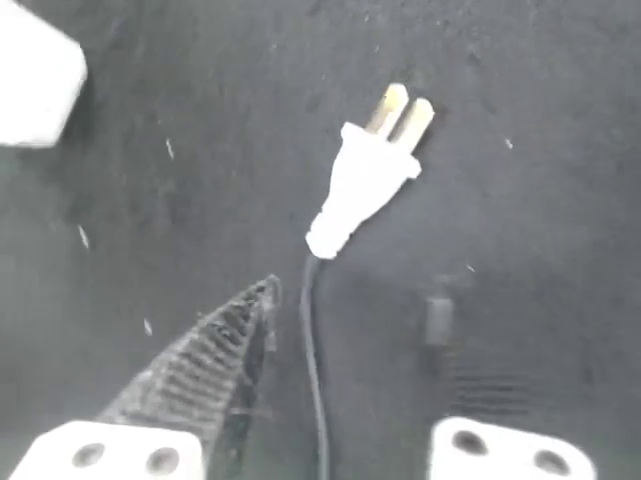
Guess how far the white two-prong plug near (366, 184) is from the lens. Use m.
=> 0.137 m
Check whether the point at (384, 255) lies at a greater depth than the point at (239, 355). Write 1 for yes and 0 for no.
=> 1
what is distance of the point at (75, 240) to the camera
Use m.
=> 0.150 m
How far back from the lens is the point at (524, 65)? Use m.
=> 0.135 m
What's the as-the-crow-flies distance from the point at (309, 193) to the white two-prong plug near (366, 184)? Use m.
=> 0.018 m
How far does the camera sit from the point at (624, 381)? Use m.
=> 0.150 m
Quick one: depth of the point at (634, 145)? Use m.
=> 0.138 m
